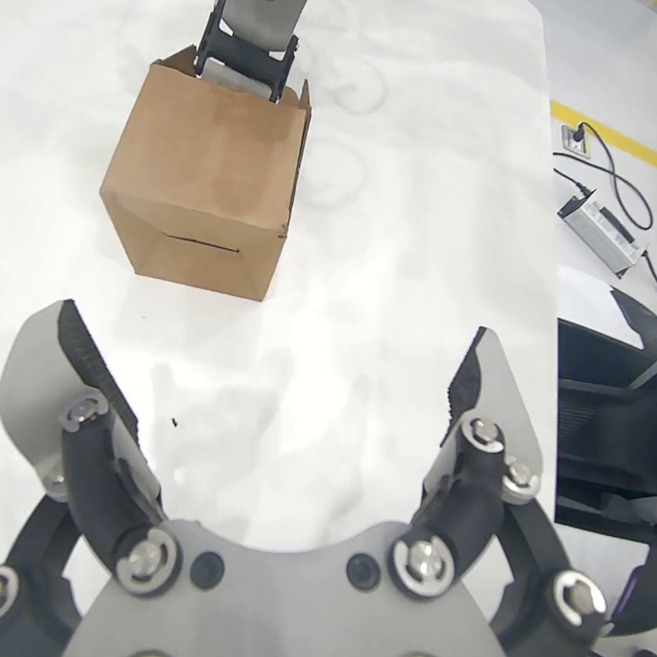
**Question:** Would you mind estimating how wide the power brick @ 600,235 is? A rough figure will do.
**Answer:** About 13 centimetres

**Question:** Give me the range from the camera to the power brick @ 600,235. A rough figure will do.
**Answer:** About 114 centimetres

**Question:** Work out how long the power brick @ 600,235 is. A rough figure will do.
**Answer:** About 29 centimetres

